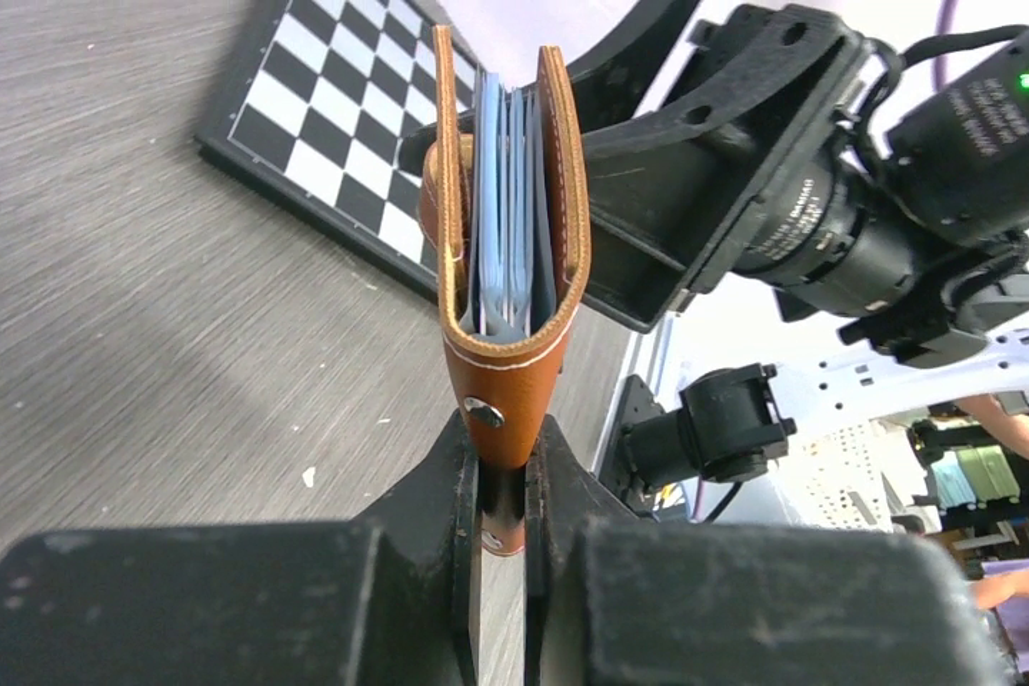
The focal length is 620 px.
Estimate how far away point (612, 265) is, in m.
0.195
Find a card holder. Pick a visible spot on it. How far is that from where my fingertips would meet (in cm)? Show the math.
Where the fingertips would meet: at (496, 420), depth ~ 14.9 cm
Card holder: at (503, 175), depth ~ 10.0 cm
Ahead = object depth - fingertip depth = 10.0 - 14.9 = -4.9 cm
Right of the fingertips ~ 0.2 cm
Down from the fingertips ~ -4.6 cm
Distance = sqrt(ahead**2 + right**2 + down**2) = sqrt((-4.9)**2 + 0.2**2 + (-4.6)**2) = 6.7 cm
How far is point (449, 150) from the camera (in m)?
0.100
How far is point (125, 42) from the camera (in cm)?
34.6
